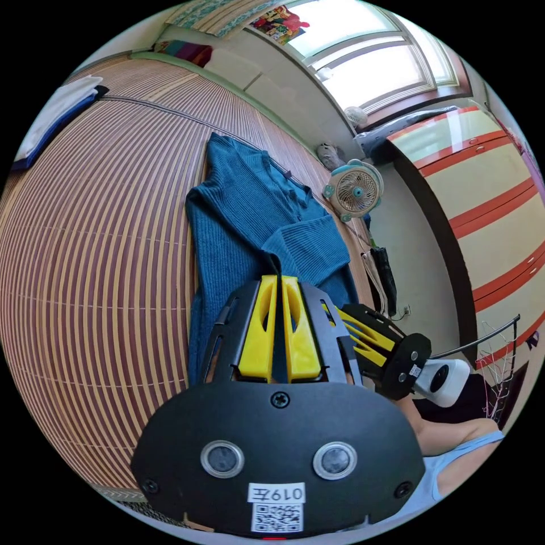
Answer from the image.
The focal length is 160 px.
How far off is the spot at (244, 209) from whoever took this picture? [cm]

~29 cm

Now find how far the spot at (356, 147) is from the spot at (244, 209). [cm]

~188 cm

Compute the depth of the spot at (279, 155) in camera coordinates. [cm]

~57 cm

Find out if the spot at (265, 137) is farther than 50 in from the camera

no

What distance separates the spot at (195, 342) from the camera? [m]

~0.16 m

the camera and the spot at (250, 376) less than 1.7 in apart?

no

